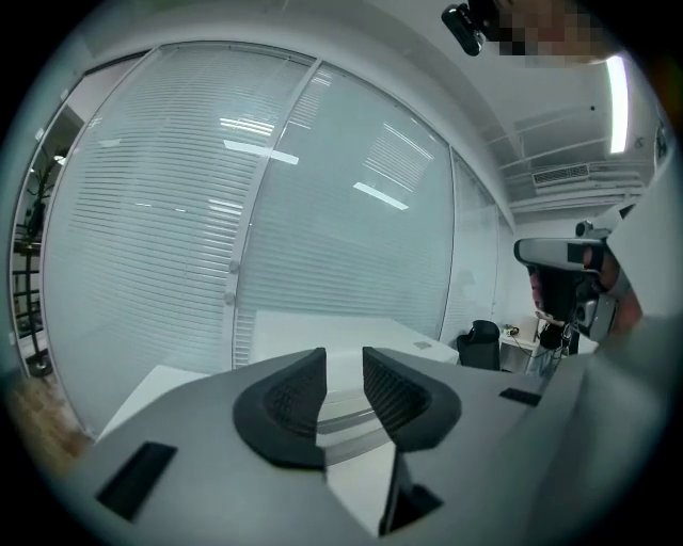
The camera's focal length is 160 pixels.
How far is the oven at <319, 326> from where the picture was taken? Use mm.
348 millimetres
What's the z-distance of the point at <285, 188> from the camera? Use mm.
491 millimetres
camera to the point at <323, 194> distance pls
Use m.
0.548 metres
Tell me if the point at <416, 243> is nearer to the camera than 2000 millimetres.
Yes
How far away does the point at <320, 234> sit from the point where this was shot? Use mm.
548 millimetres
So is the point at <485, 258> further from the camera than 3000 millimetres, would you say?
No
